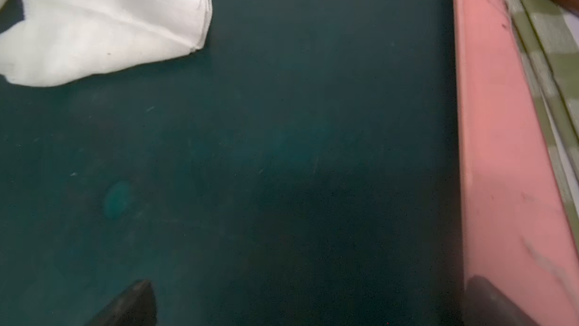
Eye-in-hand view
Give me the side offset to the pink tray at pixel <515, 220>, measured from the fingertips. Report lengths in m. 0.090 m right
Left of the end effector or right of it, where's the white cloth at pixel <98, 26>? Left
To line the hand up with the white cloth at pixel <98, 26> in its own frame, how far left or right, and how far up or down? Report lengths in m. 0.108 m left, then 0.055 m up
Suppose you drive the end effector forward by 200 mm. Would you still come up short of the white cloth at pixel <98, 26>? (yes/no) No
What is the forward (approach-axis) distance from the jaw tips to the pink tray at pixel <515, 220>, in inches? 1.6 in
